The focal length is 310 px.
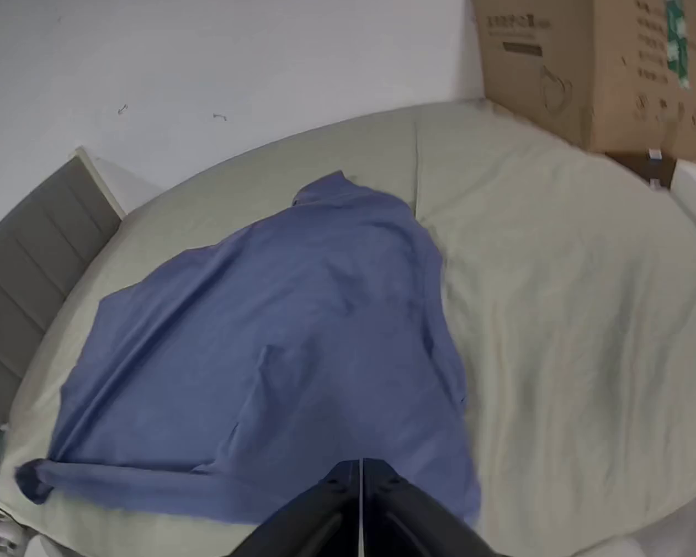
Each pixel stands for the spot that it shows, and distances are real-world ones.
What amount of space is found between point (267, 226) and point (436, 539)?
500 mm

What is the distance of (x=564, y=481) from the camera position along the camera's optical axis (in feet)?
0.518

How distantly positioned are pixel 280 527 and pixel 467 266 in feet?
1.088

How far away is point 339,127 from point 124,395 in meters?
0.917

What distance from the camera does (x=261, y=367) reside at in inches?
11.78

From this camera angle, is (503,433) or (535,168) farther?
(535,168)

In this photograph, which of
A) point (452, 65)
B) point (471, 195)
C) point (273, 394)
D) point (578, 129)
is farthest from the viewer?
point (452, 65)

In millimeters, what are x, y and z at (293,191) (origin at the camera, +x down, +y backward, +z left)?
(-178, -625, 109)

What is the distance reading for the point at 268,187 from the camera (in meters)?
0.693

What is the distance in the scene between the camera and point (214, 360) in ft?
1.111

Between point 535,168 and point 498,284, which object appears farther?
point 535,168

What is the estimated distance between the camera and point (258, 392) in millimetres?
280

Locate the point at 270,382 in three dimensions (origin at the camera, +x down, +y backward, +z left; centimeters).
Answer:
(9.9, -28.6, 7.6)

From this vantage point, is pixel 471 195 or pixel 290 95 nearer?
pixel 471 195

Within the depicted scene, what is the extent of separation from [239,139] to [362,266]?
94.1cm

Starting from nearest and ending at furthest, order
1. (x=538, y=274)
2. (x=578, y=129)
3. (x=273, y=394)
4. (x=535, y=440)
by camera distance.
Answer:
(x=535, y=440), (x=273, y=394), (x=538, y=274), (x=578, y=129)

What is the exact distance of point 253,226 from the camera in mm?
524

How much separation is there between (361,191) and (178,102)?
0.900m

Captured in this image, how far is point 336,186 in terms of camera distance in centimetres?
55.3

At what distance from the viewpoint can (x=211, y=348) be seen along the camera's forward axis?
35.5 cm

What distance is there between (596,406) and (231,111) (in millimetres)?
1222

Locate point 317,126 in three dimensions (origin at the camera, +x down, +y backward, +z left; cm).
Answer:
(-55.0, -105.4, 10.9)

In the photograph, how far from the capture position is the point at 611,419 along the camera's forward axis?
0.176 m
